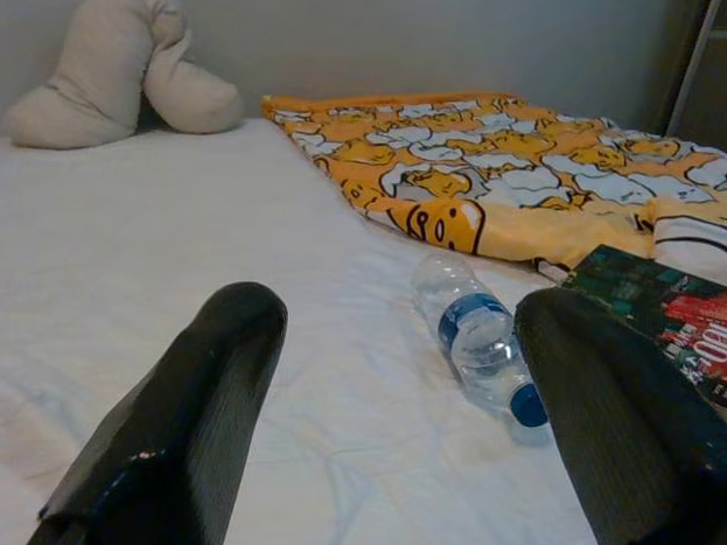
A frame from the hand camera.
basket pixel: no basket in this image
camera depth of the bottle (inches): 14.9
